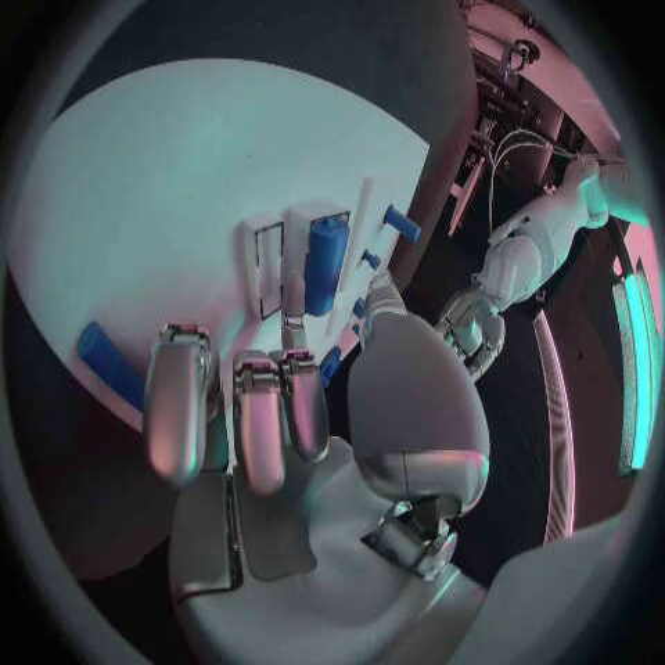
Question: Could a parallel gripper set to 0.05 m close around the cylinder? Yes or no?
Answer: Yes.

